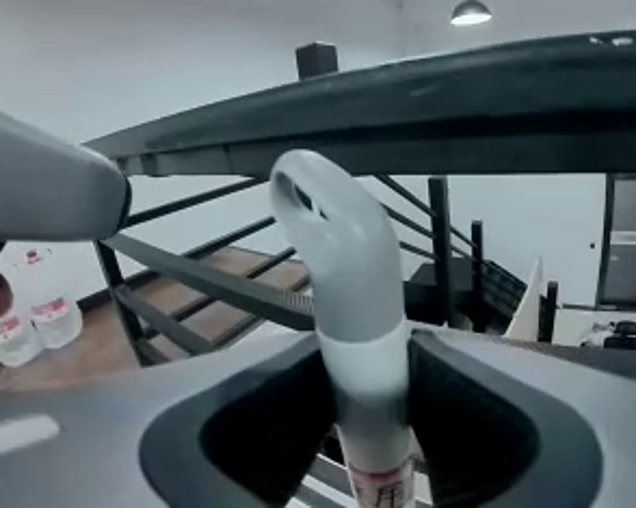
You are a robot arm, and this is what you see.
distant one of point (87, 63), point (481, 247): Point (481, 247)
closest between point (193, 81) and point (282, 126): Point (282, 126)
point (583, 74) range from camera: 0.1 metres
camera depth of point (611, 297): 4.4 metres
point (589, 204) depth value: 3.8 metres
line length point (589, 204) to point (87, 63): 6.0 metres
